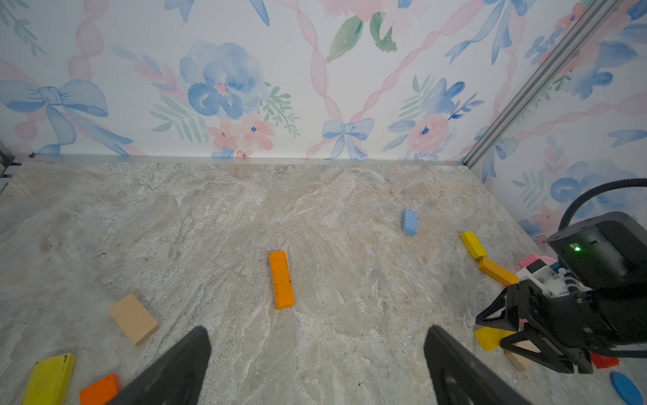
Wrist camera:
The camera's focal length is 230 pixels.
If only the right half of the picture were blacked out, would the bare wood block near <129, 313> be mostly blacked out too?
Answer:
no
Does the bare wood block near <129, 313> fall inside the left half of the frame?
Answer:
yes
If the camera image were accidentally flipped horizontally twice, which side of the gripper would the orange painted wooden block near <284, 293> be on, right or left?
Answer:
left
